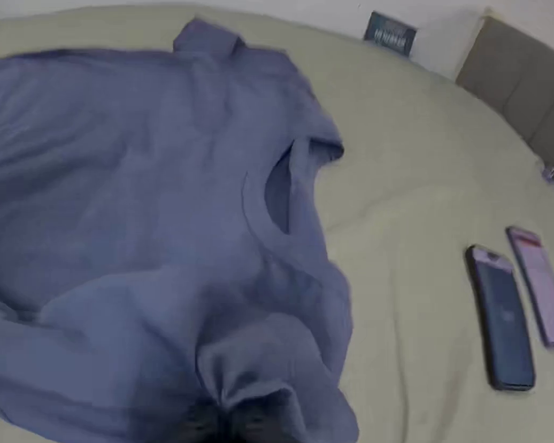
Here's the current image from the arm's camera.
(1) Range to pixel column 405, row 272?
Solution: 237mm
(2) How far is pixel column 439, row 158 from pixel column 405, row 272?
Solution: 234mm
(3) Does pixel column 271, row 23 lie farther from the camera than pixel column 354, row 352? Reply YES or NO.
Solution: YES
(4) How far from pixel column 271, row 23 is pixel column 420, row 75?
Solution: 437mm
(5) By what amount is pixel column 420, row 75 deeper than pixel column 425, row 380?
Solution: 584mm
